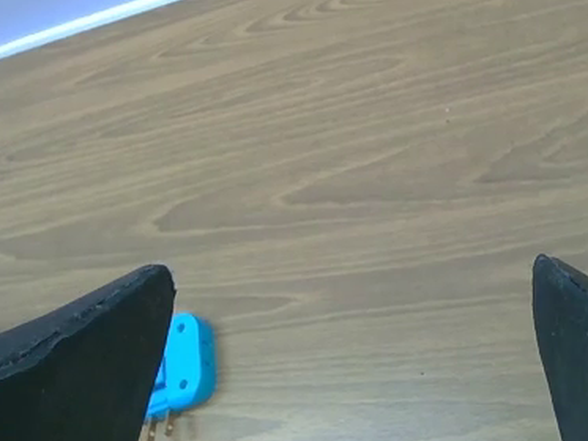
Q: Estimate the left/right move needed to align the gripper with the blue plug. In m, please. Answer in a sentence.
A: The side-to-side move that centers the gripper on the blue plug is 0.103 m left.
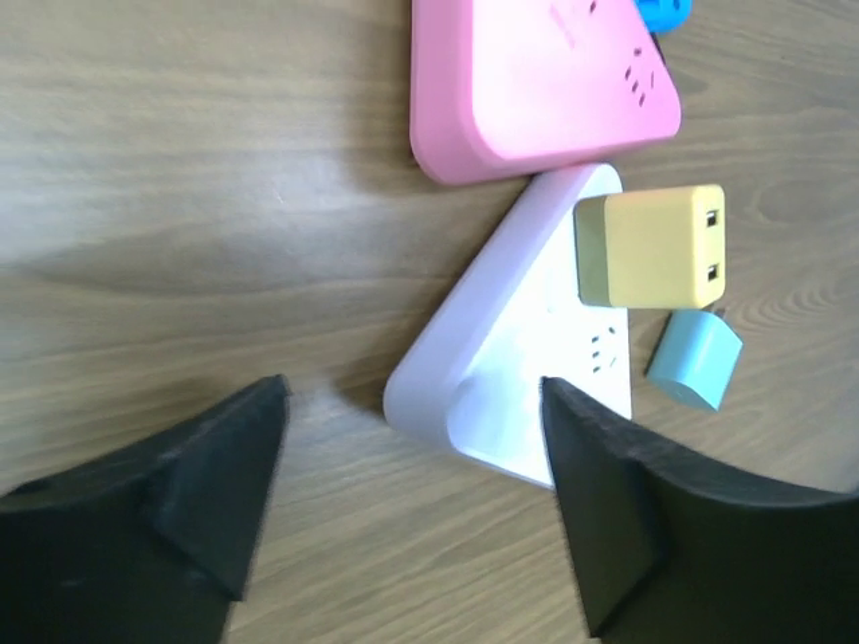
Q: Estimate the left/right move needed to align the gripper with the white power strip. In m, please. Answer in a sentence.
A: The side-to-side move that centers the gripper on the white power strip is 0.033 m right.
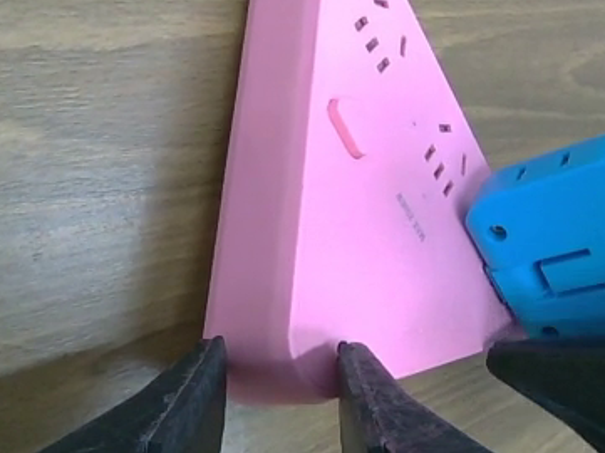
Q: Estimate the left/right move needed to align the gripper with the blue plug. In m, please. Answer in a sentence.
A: The side-to-side move that centers the gripper on the blue plug is 0.082 m right.
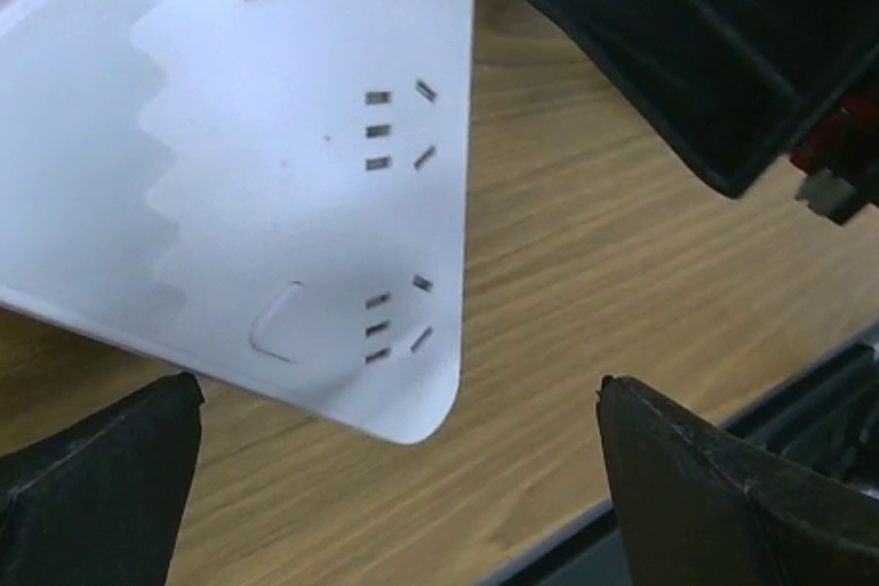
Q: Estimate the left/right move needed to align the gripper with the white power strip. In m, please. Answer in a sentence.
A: The side-to-side move that centers the gripper on the white power strip is 0.033 m left.
